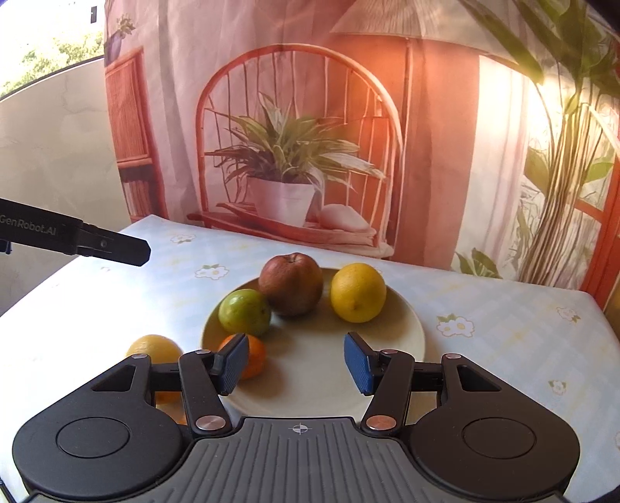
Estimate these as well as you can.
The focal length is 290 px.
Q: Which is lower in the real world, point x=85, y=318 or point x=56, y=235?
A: Point x=85, y=318
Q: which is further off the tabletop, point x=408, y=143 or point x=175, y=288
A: Point x=408, y=143
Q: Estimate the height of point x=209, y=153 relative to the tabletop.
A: ~4.8 in
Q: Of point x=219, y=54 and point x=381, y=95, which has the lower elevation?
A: Point x=381, y=95
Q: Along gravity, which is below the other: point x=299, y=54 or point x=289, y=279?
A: Point x=289, y=279
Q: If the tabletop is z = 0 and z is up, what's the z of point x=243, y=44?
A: ~13.1 in
